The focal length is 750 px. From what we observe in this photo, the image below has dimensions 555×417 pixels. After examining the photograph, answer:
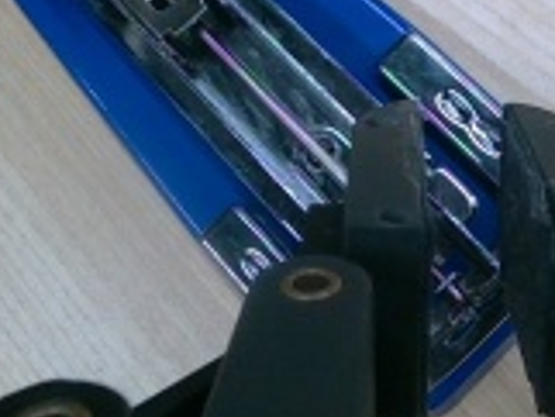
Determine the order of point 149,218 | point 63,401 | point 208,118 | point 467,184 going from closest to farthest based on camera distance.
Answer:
point 63,401 < point 467,184 < point 208,118 < point 149,218

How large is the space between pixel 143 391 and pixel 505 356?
0.069m

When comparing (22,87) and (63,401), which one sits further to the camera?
(22,87)

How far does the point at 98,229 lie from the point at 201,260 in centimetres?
2.3

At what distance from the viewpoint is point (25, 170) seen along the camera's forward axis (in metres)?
0.168

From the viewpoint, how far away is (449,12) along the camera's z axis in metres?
0.144

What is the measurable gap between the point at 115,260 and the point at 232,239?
0.044 m

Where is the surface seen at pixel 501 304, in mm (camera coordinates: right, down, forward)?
(33, 14, 108)

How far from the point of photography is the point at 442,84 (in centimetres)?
11.4

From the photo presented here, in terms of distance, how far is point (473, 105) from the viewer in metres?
0.112

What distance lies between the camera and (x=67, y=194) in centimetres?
16.4

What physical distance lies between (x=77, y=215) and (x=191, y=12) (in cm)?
5.4

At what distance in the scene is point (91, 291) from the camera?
0.524 feet

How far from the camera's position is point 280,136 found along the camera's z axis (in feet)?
0.405

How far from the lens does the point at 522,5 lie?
140 millimetres

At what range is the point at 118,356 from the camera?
6.14 inches

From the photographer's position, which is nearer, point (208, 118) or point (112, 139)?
point (208, 118)

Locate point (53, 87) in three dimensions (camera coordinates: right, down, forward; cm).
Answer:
(-4.7, -2.6, 16.9)

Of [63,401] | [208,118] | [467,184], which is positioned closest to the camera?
[63,401]

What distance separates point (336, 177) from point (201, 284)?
1.92 inches

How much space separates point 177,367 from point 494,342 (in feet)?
0.220

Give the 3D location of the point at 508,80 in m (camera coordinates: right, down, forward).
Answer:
(0.045, -0.024, 0.139)
